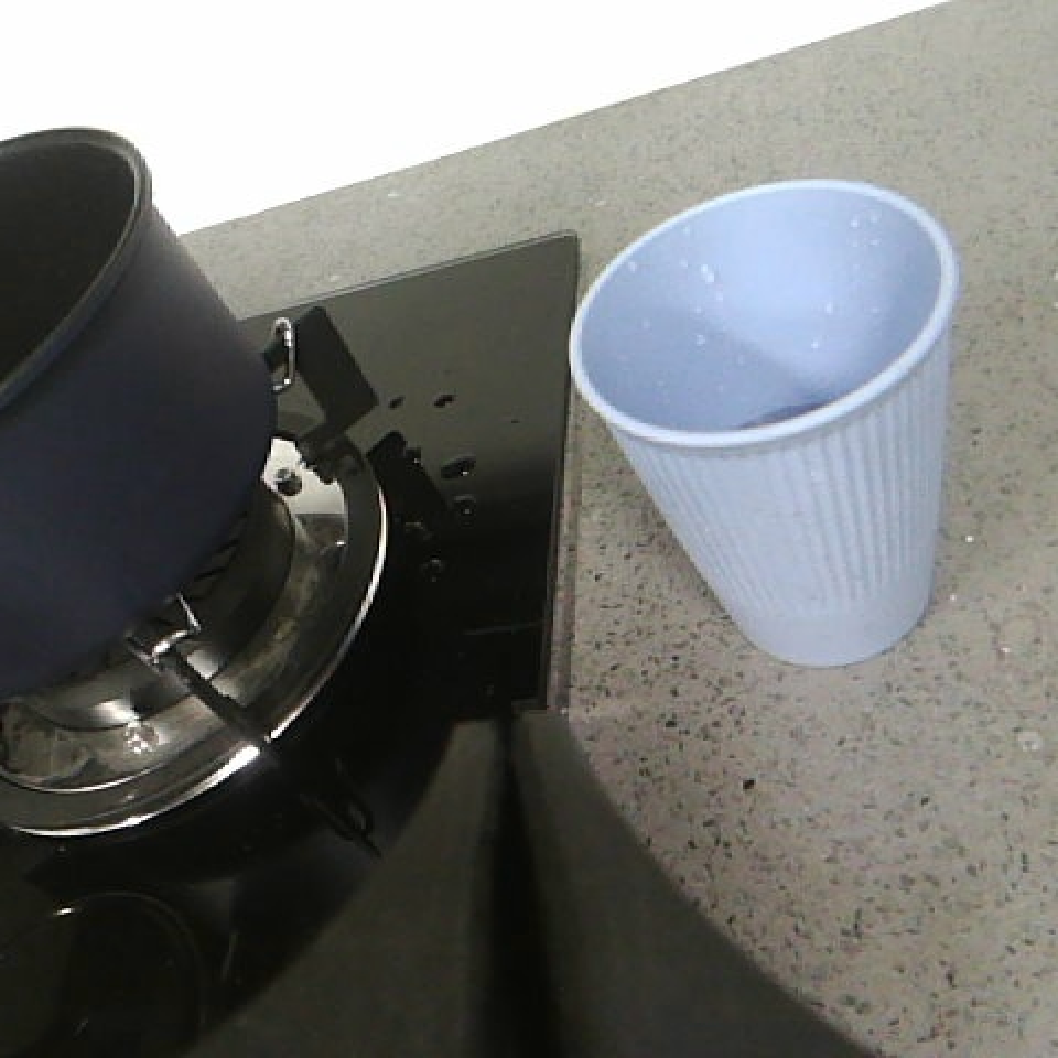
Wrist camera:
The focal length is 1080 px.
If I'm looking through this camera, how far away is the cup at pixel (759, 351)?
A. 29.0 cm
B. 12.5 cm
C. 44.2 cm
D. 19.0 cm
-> A
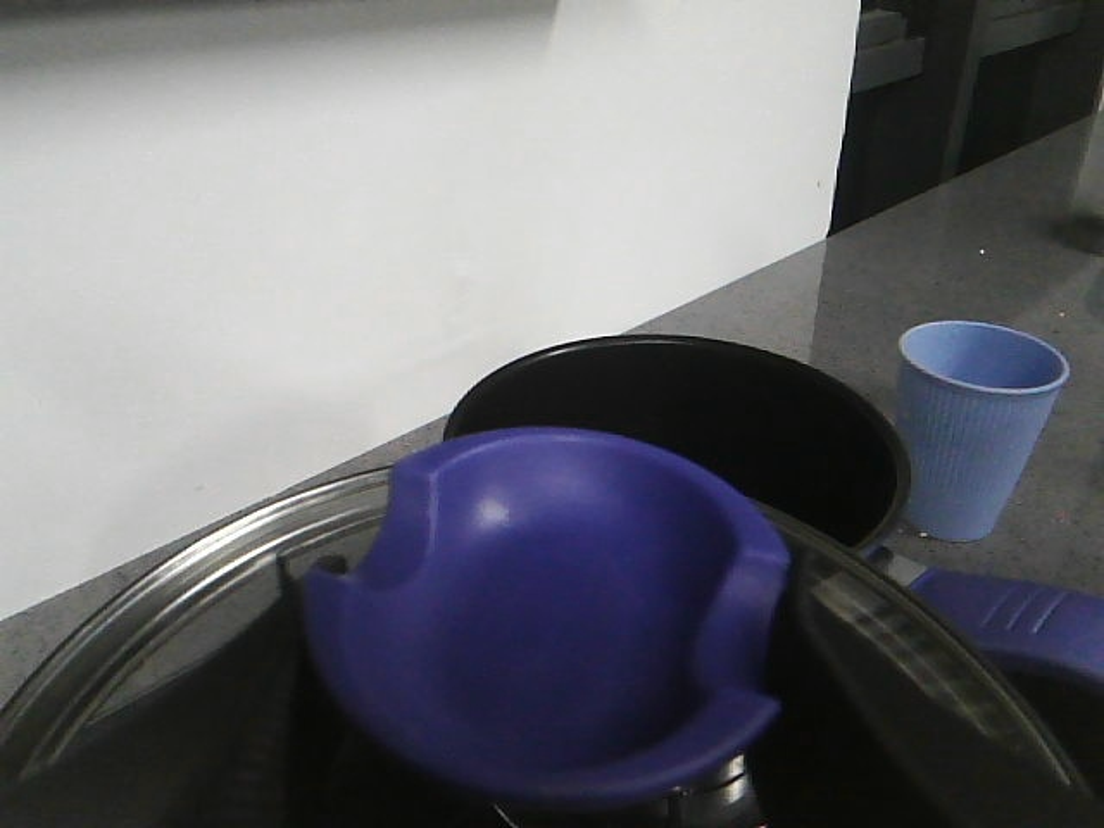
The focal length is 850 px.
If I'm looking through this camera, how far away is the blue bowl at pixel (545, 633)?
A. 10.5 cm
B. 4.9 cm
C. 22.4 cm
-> A
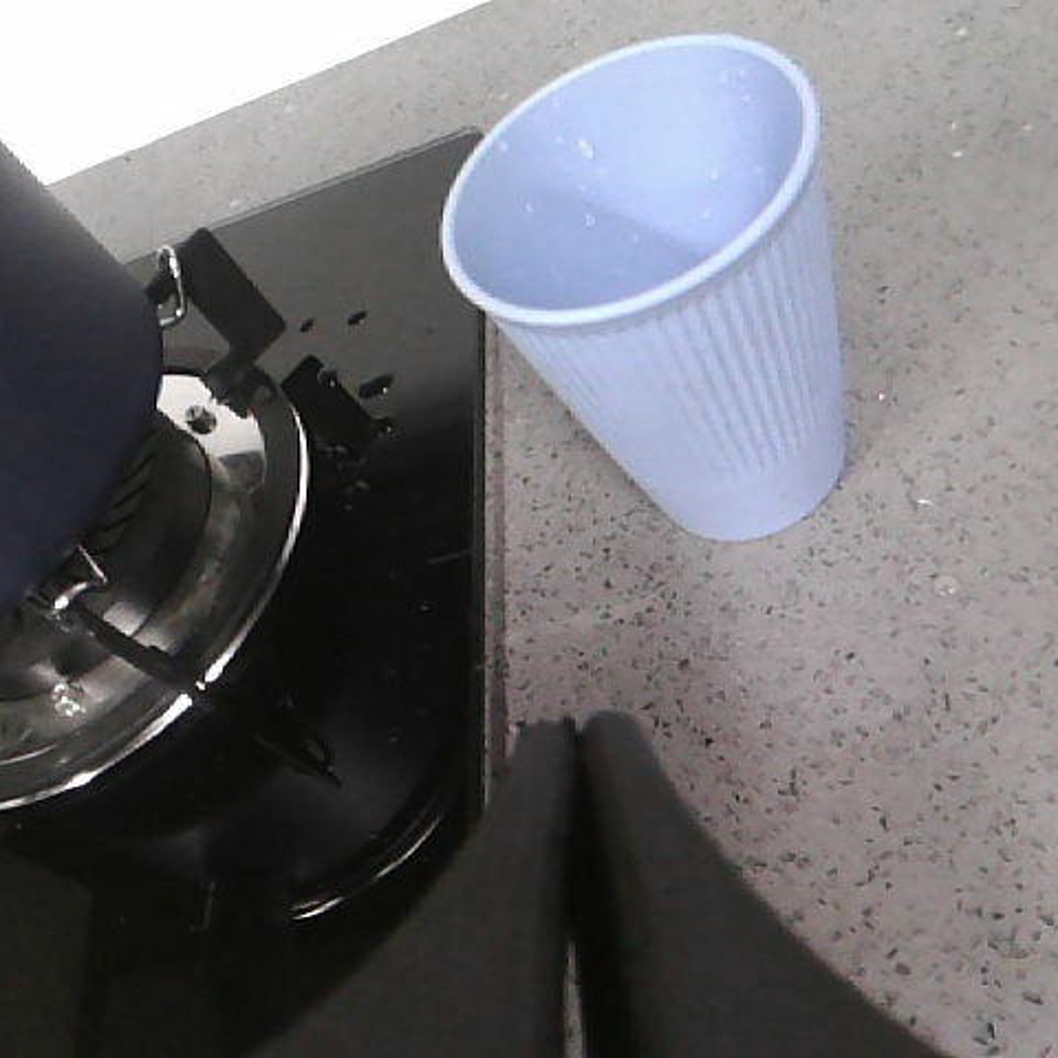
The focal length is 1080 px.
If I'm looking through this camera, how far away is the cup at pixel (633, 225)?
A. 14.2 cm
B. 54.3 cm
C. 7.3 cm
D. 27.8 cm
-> D
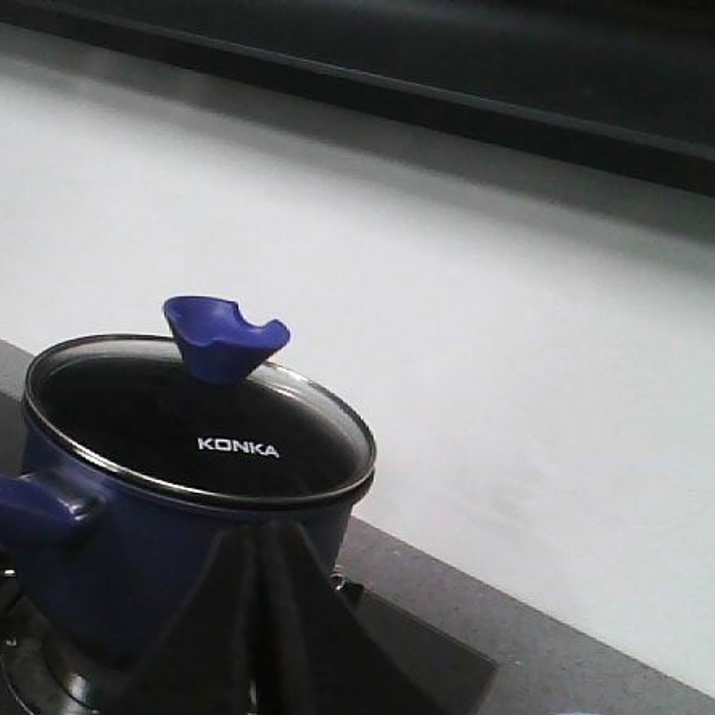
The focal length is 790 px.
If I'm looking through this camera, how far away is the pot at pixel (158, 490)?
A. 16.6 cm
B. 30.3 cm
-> B
